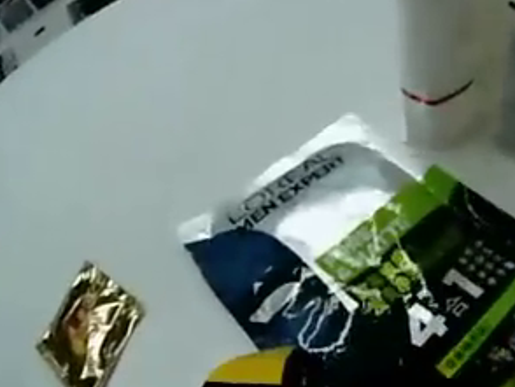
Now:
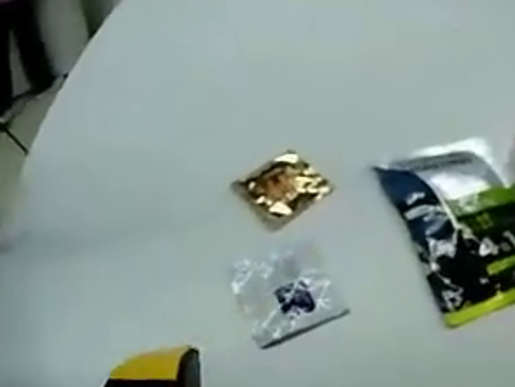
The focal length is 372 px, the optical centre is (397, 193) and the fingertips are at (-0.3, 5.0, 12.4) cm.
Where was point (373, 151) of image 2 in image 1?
[191, 213]
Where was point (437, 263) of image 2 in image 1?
out of view
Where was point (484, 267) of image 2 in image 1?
[431, 368]
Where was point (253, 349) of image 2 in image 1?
out of view
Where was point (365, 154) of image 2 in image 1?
[179, 225]
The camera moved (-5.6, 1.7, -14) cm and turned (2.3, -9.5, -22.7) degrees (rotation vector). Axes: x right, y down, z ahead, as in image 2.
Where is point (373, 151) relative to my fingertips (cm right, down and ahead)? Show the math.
Match in image 1: (191, 213)
Lens distortion: too large to triangulate
Depth by eye ≈ 32.9 cm
Right of the camera = (x − centre x) × depth ÷ focal length = (373 − 397) × 32.9 ÷ 372 = -2.1 cm
Down from the camera = (y − centre y) × depth ÷ focal length = (151 − 193) × 32.9 ÷ 372 = -3.7 cm
From the fingertips = (right, down, depth) − fingertips = (-2.1, -3.7, 32.9) − (-0.3, 5.0, 12.4) = (-1.8, -8.7, 20.5) cm
Between the fingers? no
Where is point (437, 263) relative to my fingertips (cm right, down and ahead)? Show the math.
Match in image 1: out of view, so can't triangulate
Depth by eye ≈ 25.4 cm
Right of the camera = (x − centre x) × depth ÷ focal length = (437 − 397) × 25.4 ÷ 372 = 2.7 cm
Down from the camera = (y − centre y) × depth ÷ focal length = (263 − 193) × 25.4 ÷ 372 = 4.8 cm
From the fingertips = (right, down, depth) − fingertips = (2.7, 4.8, 25.4) − (-0.3, 5.0, 12.4) = (3.0, -0.2, 13.0) cm
Between the fingers? no
